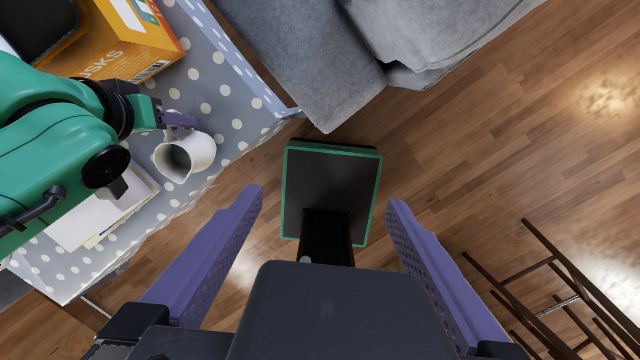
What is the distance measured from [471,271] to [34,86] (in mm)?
1802

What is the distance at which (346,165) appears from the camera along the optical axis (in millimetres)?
1030

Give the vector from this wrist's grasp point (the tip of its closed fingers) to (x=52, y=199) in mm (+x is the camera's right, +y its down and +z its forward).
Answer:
(-184, -2, 5)

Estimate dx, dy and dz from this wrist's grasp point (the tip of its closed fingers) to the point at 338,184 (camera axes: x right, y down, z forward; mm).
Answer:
(74, 3, 891)

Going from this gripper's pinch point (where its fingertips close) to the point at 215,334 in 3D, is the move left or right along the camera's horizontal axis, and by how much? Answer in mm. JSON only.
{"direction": "left", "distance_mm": 26}

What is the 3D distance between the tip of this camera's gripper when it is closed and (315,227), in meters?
0.83

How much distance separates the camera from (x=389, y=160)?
1.27 m

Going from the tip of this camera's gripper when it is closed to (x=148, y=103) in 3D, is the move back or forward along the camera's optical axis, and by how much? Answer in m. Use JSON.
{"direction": "forward", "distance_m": 0.133}

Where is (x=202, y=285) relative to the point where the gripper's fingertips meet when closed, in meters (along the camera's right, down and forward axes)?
(-0.042, 0.020, -0.083)

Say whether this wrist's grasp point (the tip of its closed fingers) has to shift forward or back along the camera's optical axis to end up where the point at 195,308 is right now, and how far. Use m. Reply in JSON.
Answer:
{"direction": "back", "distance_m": 0.088}

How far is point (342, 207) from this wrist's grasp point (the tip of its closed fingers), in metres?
0.94

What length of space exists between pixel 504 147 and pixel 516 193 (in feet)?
0.88

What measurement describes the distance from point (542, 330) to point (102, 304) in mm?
2374

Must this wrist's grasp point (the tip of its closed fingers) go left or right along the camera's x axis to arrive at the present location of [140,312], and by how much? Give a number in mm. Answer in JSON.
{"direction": "left", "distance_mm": 50}

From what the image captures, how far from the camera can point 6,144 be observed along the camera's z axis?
0.17 m

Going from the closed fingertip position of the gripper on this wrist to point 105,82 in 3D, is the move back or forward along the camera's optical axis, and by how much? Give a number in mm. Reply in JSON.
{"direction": "forward", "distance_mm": 123}

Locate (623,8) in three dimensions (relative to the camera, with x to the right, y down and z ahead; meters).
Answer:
(1.213, -0.686, 1.024)

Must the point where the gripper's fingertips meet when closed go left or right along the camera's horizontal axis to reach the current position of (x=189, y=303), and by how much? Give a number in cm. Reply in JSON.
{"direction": "left", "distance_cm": 4.2}

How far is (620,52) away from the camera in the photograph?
3.538 feet

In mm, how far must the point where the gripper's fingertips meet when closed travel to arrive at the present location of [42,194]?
188
